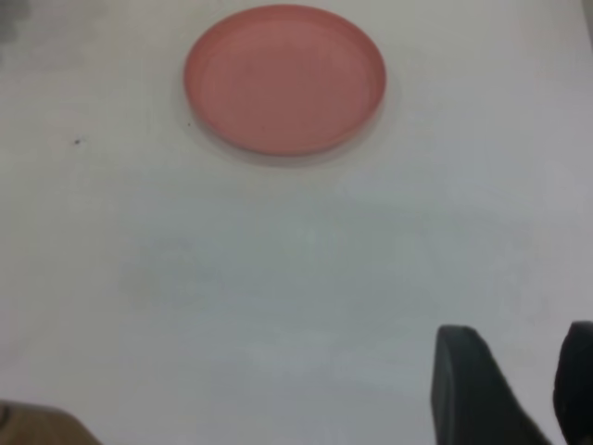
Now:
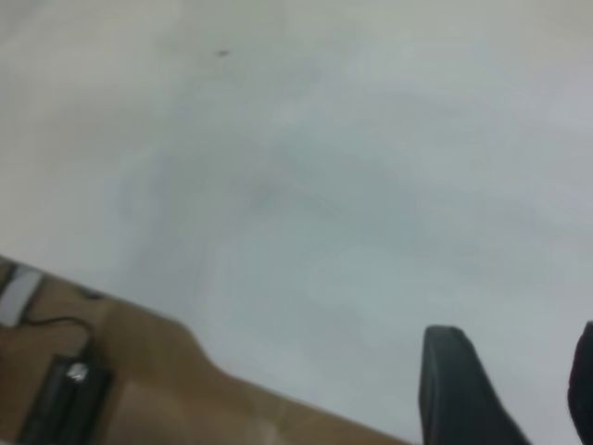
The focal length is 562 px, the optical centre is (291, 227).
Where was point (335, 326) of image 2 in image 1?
[226, 377]
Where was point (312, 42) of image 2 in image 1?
[171, 117]
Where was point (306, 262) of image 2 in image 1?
[189, 320]
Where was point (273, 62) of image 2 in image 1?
[135, 139]
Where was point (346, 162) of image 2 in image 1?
[216, 220]
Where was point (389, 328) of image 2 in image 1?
[278, 368]
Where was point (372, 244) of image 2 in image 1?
[251, 291]
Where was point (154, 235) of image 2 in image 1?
[28, 320]
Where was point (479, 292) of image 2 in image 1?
[355, 318]
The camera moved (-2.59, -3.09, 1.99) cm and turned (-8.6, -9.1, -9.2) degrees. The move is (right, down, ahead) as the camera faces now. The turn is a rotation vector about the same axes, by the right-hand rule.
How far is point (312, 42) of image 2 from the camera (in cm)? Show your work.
Match in image 1: (171, 117)
Lens distortion: small
With the camera's turn undone = (171, 117) rotated by (8.6, 9.1, 9.2) degrees = (285, 18)
Shift in x = 285 - 312 = -27 px
Pixels from centre = 285 - 291 = -6 px
Depth = (focal length * move right - pixels from centre * move ahead) / shift = (562 * (-2.59) - (-6) * 1.99) / (-27) = (-1455.58 - (-11.94)) / (-27) = -1443.64 / (-27) = 53.5 cm
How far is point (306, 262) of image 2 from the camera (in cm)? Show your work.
Match in image 1: (189, 320)
Lens distortion: small
With the camera's turn undone = (189, 320) rotated by (8.6, 9.1, 9.2) degrees = (273, 224)
Shift in y = 224 - 262 = -38 px
Pixels from centre = 224 - 227 = -3 px
Depth = (focal length * move down - pixels from centre * move ahead) / shift = (562 * (-3.09) - (-3) * 1.99) / (-38) = (-1736.58 - (-5.97)) / (-38) = -1730.61 / (-38) = 45.5 cm
